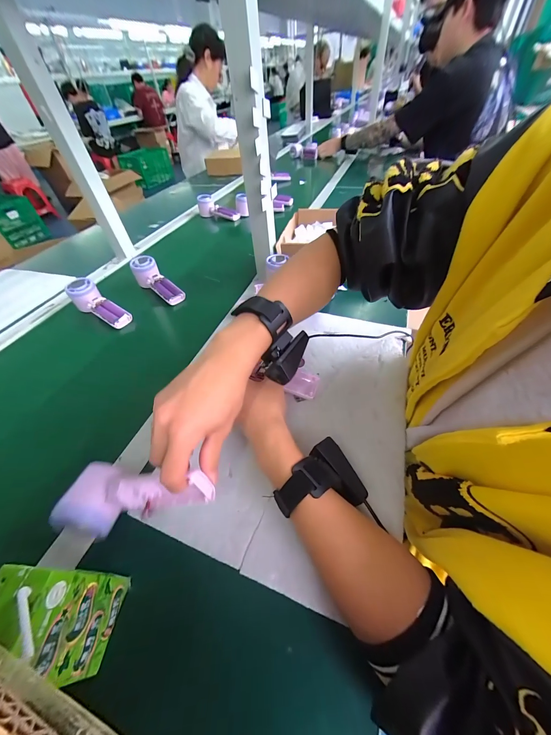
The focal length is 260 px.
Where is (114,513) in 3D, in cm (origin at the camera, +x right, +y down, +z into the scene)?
(-16.4, 14.9, 26.8)

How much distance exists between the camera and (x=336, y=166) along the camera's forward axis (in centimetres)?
149.0

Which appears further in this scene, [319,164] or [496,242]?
[319,164]

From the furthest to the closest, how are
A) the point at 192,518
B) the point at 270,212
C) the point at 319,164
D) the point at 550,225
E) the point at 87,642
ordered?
the point at 319,164 → the point at 270,212 → the point at 192,518 → the point at 87,642 → the point at 550,225

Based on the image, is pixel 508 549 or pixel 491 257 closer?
pixel 508 549

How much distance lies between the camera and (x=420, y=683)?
0.519 ft

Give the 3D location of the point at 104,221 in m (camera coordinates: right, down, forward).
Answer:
(-0.446, -0.379, 0.682)

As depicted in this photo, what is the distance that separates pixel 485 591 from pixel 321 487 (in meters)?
0.117

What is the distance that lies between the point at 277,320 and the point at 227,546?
0.236 meters

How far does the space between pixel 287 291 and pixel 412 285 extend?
0.461ft

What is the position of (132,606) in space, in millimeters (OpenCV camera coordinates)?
(-144, 242, 266)

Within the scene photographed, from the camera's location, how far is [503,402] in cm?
19.1

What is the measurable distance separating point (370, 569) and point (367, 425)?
156 mm

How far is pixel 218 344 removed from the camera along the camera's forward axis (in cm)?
25.0

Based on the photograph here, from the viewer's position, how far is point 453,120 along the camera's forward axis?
1111 millimetres

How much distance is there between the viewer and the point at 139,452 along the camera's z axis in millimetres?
361

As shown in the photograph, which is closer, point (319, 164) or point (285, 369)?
point (285, 369)

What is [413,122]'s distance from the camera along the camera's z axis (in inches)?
43.32

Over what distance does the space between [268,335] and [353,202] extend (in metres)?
0.198

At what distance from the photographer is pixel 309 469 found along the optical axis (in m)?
0.244

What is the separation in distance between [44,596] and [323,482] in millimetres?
215

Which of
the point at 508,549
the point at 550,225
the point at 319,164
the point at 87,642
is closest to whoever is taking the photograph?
the point at 508,549

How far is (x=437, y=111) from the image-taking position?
3.563 feet
